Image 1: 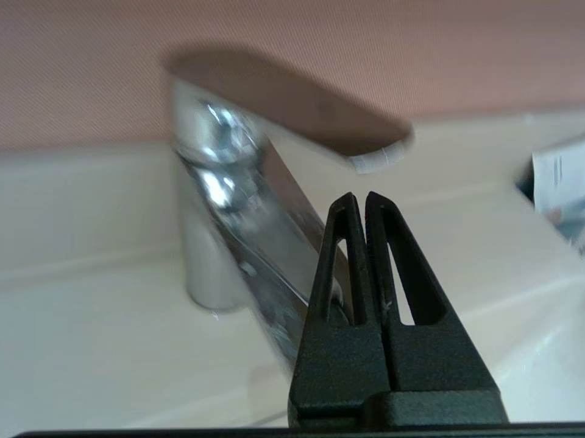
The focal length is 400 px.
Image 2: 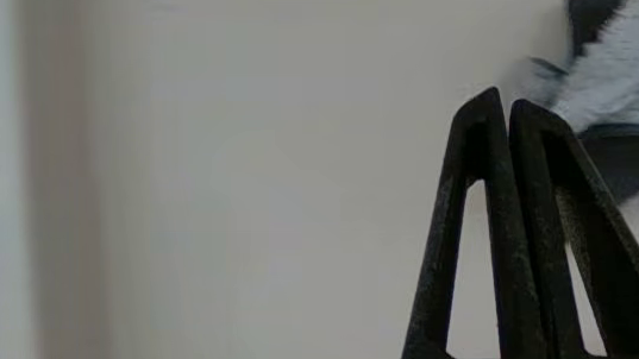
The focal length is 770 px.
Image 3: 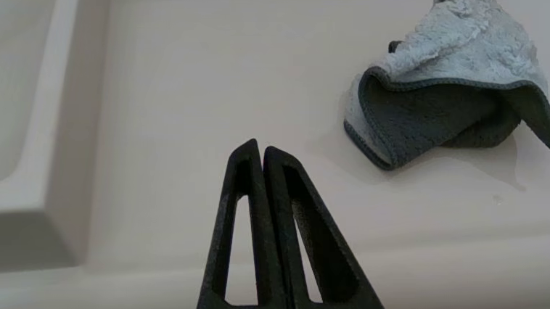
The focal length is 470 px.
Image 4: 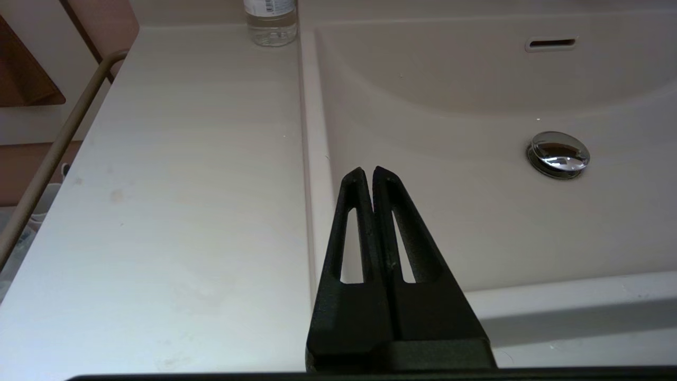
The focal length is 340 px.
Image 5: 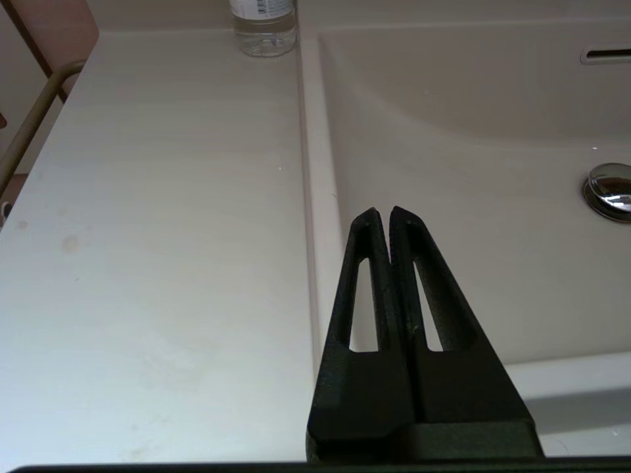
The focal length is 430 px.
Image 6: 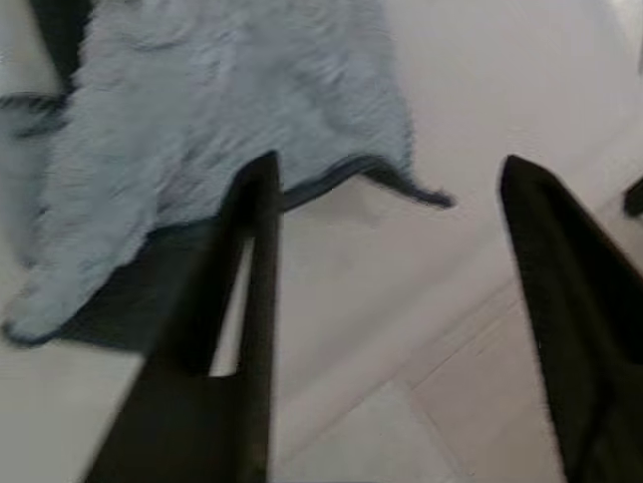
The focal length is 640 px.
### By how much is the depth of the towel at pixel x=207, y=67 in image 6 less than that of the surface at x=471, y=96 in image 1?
19.0 centimeters.

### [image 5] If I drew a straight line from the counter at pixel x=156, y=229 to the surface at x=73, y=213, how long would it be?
7.3 centimeters.

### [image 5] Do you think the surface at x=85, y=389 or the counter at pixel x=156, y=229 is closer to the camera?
The surface at x=85, y=389.

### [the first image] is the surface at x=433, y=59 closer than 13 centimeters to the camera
No.

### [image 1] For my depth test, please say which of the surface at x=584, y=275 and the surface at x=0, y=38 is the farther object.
The surface at x=584, y=275.

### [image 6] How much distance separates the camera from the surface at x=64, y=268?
13.4 centimeters.

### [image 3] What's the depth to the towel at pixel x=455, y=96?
27.3 centimeters.

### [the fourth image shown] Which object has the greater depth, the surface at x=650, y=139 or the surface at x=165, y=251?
The surface at x=650, y=139.

